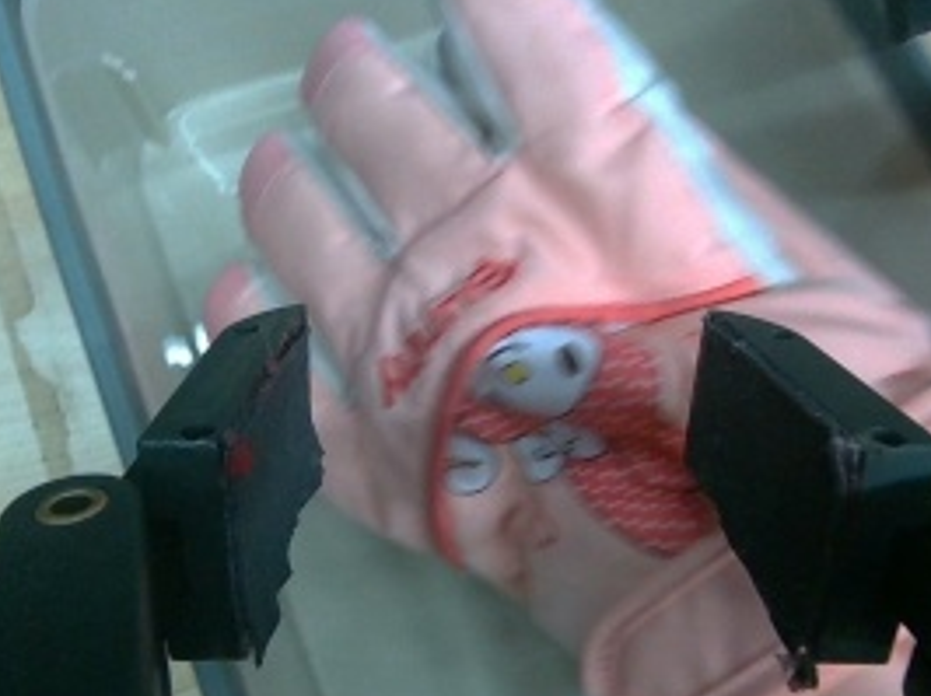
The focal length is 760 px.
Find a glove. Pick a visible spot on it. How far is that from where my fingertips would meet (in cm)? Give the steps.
Where the fingertips would meet: at (498, 393), depth ≈ 11.4 cm
Glove: at (509, 225), depth ≈ 12.8 cm
Forward = object depth - fingertip depth = 12.8 - 11.4 = 1.4 cm
Right of the fingertips ≈ 0.3 cm
Down from the fingertips ≈ -2.7 cm
Straight-line distance = √(forward² + right² + down²) = √(1.4² + 0.3² + (-2.7)²) = 3.1 cm
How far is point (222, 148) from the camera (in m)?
0.242
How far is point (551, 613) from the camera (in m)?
0.128
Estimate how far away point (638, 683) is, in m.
0.115
